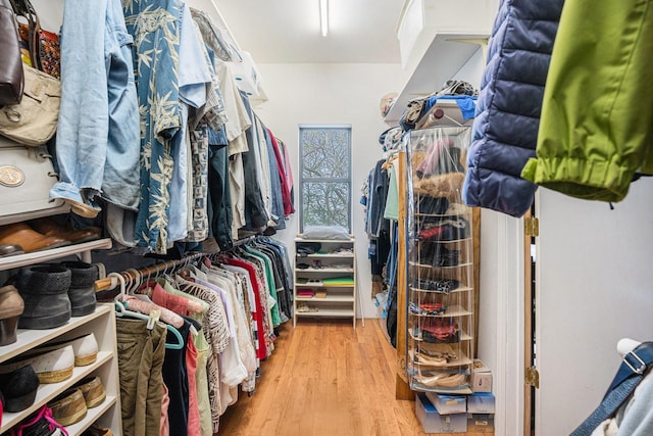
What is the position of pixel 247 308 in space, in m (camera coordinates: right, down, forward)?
(-0.47, 0.54, 1.83)

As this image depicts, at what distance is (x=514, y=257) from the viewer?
1.49m

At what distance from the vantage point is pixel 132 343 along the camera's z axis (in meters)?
1.03

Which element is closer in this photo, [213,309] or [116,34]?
[116,34]

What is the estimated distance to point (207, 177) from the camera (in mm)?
1274

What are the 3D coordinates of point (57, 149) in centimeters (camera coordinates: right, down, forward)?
(-71, -18, 80)

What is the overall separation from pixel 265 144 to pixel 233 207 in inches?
31.4

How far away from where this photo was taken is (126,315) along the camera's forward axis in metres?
1.07

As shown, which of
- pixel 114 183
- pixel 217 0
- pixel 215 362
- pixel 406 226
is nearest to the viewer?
pixel 114 183

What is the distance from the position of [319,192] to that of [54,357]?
9.63 feet

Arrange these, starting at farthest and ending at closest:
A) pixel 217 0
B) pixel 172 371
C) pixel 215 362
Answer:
pixel 217 0, pixel 215 362, pixel 172 371

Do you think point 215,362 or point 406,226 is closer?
point 215,362

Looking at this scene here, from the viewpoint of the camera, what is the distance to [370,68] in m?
3.39

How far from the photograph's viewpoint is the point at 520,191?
540 mm

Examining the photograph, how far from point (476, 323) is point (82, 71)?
214cm

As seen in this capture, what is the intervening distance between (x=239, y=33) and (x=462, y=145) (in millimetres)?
2365

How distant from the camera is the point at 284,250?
9.83 feet

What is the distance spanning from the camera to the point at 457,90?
1.75 metres

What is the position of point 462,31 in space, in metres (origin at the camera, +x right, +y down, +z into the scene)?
(0.73, -1.00, 1.63)

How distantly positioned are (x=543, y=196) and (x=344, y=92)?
2.50 m

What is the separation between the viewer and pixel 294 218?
138 inches

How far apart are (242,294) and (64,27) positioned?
1.38 meters

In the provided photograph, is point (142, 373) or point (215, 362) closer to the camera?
point (142, 373)
